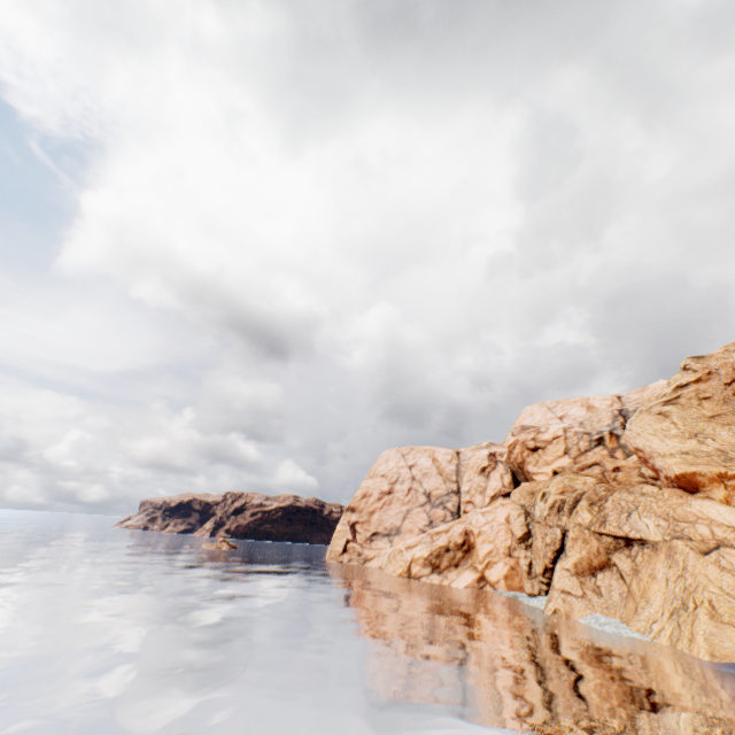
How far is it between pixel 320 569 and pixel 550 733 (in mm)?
52056

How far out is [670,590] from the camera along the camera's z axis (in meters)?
32.0

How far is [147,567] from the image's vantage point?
48.8 metres

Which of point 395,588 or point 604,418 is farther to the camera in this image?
point 604,418

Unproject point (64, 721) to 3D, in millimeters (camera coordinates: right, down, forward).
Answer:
(-10582, 12390, 12852)

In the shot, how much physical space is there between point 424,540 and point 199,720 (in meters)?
53.4

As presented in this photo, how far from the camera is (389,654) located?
22188 millimetres

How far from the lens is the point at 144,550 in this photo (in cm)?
6919

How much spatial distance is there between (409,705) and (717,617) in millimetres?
28056

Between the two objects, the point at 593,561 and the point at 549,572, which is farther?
the point at 549,572

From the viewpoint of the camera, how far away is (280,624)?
26.9 metres

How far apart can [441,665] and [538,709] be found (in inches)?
231

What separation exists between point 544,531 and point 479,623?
709 inches

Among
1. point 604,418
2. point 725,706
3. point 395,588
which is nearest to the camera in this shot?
point 725,706

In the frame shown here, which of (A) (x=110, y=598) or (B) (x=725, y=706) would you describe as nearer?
(B) (x=725, y=706)

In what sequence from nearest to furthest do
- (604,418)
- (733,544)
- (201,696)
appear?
1. (201,696)
2. (733,544)
3. (604,418)

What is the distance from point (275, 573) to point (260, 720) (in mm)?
41618

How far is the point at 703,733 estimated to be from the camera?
50.1 ft

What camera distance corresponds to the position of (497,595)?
1831 inches

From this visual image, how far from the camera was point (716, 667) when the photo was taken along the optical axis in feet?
78.5

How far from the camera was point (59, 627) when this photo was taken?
2266 centimetres

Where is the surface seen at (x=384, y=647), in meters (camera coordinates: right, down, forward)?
(1.06, 17.78, 23.36)

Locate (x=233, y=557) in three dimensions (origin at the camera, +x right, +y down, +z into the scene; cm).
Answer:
(-2478, 3520, 6806)
